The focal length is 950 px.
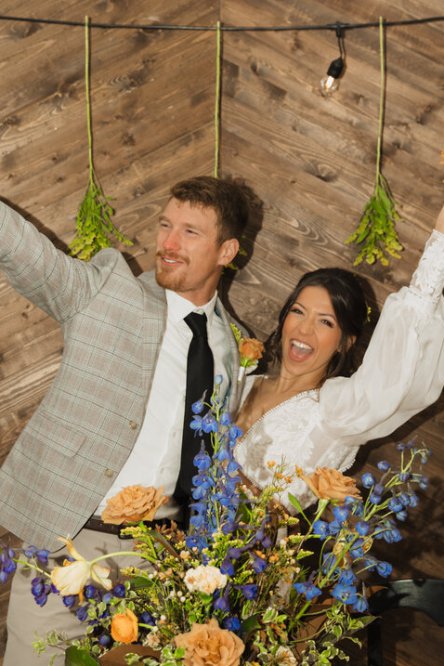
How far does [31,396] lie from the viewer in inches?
119

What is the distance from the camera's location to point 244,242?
3.06 meters

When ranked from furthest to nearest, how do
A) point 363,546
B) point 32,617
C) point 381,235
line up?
point 381,235 → point 32,617 → point 363,546

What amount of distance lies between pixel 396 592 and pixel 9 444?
1.35 metres

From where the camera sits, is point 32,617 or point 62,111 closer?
point 32,617

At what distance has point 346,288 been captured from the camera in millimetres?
2623

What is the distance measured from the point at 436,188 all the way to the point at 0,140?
141 centimetres

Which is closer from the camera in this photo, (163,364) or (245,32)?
(163,364)

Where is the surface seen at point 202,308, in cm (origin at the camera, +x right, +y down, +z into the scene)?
(-6, -7, 265)

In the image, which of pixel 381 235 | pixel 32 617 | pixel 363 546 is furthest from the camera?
pixel 381 235

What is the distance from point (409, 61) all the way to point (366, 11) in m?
0.22

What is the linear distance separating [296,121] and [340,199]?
294mm

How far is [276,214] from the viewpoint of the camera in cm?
308

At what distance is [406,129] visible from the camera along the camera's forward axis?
311 centimetres

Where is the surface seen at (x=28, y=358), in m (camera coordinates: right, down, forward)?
(-0.62, 0.08, 3.02)

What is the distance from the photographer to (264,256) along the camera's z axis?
10.1 ft

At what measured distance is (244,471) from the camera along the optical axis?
250cm

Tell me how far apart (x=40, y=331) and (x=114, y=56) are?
36.5 inches

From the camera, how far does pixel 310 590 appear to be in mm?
1321

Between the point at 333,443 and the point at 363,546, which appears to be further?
the point at 333,443

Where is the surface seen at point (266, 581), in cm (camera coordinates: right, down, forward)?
(7, 37, 140)

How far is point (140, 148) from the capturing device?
309 cm

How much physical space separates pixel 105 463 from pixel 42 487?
0.17 meters
